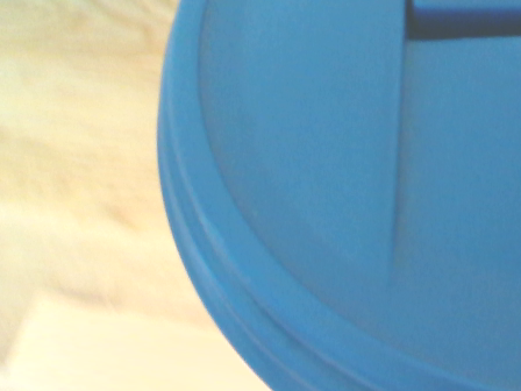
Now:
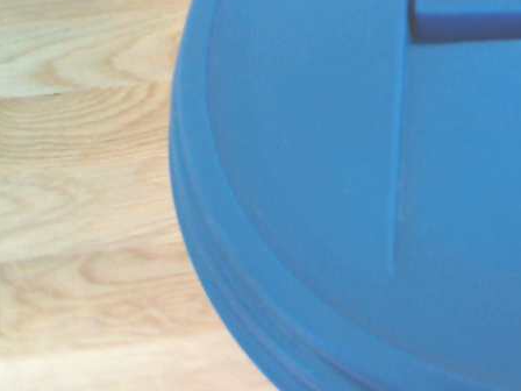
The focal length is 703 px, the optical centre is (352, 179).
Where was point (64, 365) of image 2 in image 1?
out of view
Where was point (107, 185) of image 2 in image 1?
[0, 75]
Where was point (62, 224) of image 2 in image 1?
out of view
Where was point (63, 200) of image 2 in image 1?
out of view
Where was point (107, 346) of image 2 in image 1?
out of view
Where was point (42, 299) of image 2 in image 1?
out of view
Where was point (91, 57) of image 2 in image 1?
out of view
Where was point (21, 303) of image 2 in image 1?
out of view
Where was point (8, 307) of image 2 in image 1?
out of view
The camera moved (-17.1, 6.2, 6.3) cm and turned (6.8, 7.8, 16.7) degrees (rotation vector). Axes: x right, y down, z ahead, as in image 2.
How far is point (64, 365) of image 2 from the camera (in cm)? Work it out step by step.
Match in image 1: out of view, so can't triangulate
Depth ≈ 34.2 cm
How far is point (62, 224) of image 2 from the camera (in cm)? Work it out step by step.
Match in image 1: out of view, so can't triangulate
Depth ≈ 37.6 cm
